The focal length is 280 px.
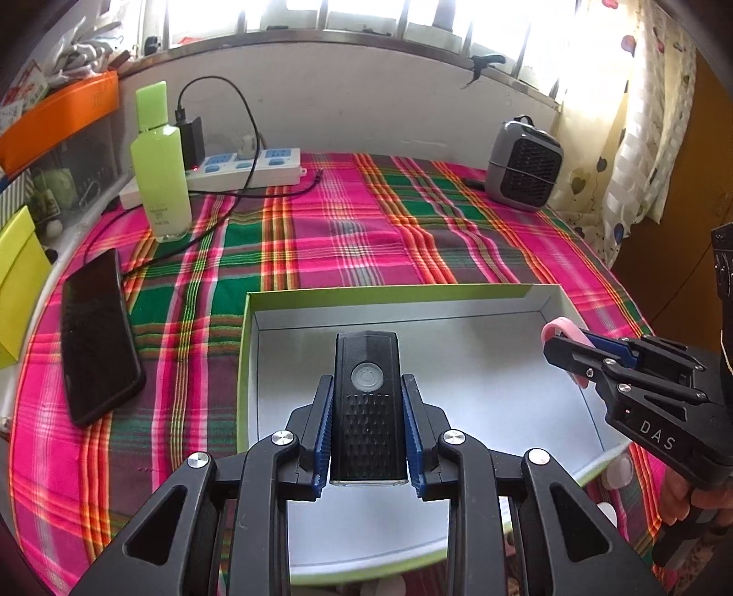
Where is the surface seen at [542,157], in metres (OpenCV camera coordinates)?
(0.251, -0.220, 0.302)

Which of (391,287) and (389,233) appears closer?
(391,287)

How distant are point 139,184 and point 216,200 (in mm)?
110

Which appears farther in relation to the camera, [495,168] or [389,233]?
[495,168]

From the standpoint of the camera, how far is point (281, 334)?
0.17m

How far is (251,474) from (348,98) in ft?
1.77

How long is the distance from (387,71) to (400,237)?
0.38m

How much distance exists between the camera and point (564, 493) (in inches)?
1.92

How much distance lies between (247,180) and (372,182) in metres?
0.16

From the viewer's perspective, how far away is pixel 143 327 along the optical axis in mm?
159

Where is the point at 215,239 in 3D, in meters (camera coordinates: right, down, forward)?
(-0.140, -0.067, 0.229)

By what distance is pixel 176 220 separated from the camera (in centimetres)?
21.1

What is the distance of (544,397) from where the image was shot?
0.17m

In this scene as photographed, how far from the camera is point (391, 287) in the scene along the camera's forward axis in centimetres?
16.8

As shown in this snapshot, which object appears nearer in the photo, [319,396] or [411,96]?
[319,396]

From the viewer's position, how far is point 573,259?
314 mm

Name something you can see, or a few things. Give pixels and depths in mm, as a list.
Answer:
- black bike light (368,404): 104 mm
- white box (500,294): 192 mm

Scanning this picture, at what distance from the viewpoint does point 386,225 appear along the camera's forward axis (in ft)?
0.90
